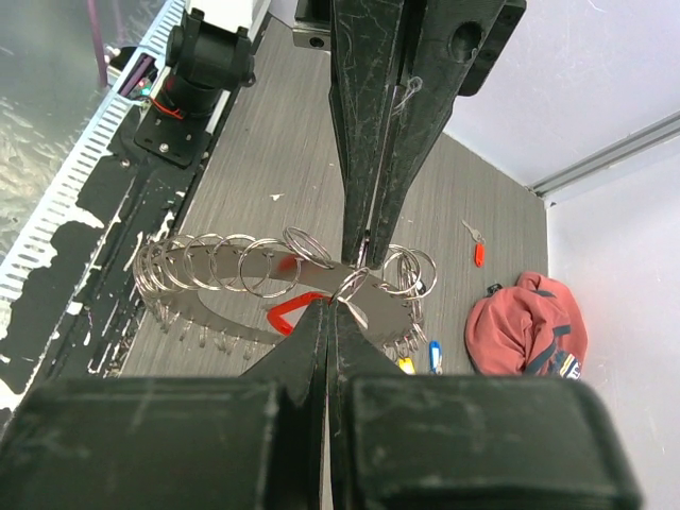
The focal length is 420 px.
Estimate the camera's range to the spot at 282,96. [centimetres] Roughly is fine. 65 cm
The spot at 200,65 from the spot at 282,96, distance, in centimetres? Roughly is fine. 23 cm
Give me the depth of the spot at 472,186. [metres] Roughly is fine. 0.83 m
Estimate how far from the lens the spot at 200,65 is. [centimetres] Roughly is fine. 44 cm
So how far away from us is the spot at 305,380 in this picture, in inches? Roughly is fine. 3 in
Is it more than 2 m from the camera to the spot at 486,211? No
